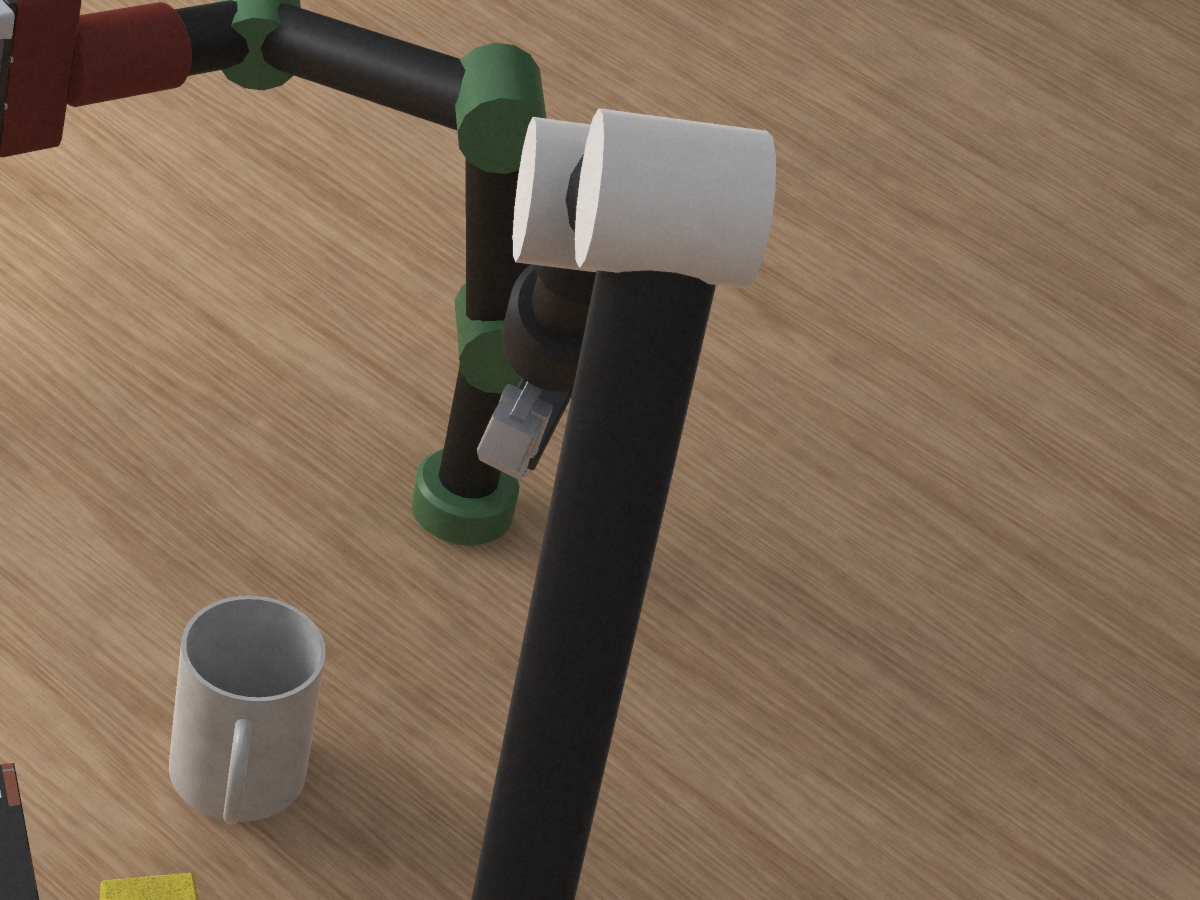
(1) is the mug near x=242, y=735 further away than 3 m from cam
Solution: no
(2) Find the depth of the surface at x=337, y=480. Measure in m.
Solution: about 1.76 m
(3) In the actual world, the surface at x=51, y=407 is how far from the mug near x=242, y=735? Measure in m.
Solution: about 0.42 m
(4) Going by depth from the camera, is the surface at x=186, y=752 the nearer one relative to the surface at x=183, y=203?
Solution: yes
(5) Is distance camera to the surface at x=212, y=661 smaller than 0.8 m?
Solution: no
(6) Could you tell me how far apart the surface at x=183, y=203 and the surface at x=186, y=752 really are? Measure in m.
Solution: about 0.62 m
